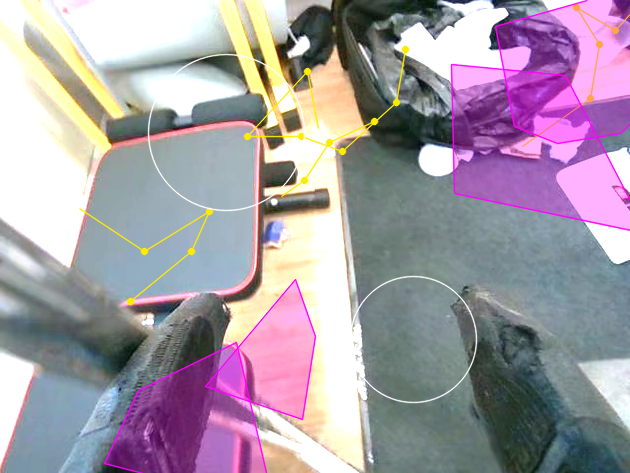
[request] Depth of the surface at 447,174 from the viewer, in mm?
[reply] 975 mm
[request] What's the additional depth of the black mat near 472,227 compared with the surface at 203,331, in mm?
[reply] 801 mm
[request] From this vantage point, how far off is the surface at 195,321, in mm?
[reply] 81 mm
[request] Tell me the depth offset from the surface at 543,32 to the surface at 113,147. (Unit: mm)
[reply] -263 mm
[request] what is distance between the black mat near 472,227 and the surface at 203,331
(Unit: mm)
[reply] 880 mm
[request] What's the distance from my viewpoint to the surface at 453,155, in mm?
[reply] 964 mm
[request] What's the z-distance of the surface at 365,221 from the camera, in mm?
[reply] 953 mm
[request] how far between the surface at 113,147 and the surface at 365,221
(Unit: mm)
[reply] 552 mm
